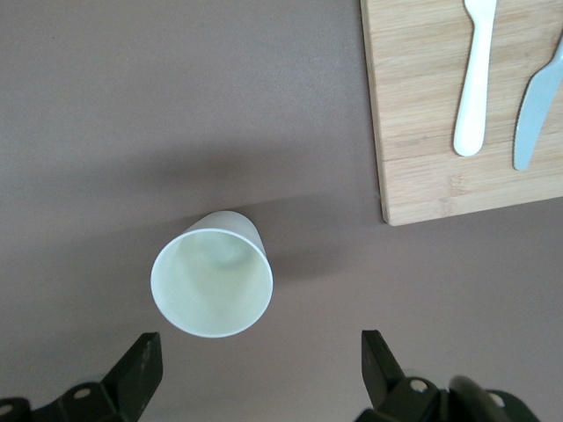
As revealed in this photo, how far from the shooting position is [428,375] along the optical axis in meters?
0.335

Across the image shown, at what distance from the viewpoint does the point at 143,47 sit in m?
0.250

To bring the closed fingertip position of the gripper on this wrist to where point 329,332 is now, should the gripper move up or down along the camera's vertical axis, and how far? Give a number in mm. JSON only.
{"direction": "down", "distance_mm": 53}

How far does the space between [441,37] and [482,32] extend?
29 millimetres

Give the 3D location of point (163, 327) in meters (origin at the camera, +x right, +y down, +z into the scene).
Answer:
(-0.110, 0.105, 0.309)

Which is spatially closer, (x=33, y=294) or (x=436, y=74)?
(x=436, y=74)

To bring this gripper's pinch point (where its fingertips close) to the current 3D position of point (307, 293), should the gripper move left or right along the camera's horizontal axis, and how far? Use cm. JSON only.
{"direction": "right", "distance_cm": 3.3}

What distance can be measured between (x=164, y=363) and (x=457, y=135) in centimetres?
32.2

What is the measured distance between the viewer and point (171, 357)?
317 mm

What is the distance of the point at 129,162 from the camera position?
0.888 ft

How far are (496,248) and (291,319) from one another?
0.197m

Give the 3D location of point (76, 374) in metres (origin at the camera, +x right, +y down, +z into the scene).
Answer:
(-0.194, 0.152, 0.316)

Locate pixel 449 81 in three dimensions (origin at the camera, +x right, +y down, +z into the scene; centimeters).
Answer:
(12.3, -9.8, 25.1)

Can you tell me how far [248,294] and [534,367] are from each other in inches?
12.21

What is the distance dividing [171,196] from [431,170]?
0.690 feet

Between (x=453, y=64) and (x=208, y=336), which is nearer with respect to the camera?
(x=208, y=336)

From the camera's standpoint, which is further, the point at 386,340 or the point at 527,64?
the point at 386,340

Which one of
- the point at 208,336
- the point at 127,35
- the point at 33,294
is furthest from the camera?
the point at 33,294

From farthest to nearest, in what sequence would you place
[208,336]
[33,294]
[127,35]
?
1. [33,294]
2. [127,35]
3. [208,336]

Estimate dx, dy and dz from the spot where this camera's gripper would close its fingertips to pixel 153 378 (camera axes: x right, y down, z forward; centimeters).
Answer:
(-4.3, 0.9, -2.5)

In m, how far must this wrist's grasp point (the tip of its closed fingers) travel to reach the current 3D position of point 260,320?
0.154

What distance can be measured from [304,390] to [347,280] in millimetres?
124

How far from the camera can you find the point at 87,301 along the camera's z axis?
0.980ft

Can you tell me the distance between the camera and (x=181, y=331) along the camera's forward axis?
12.25 inches

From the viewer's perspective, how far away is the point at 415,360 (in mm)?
332

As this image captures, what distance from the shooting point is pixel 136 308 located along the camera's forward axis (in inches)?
11.92

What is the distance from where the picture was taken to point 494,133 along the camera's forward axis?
0.861 feet
